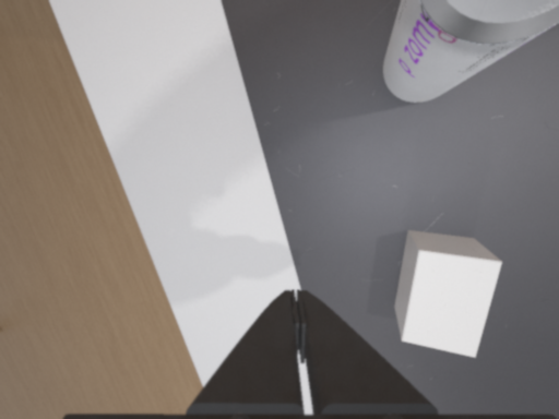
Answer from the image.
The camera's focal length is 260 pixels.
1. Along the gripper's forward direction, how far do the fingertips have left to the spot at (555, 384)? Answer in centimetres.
7.3 cm
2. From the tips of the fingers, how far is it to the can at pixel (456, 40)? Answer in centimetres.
11.8 cm
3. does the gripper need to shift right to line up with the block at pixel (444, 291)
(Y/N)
Y
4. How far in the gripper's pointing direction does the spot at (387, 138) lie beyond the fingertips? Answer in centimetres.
10.8 cm
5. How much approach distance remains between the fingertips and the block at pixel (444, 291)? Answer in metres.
0.056 m
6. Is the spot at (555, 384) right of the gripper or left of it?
Right
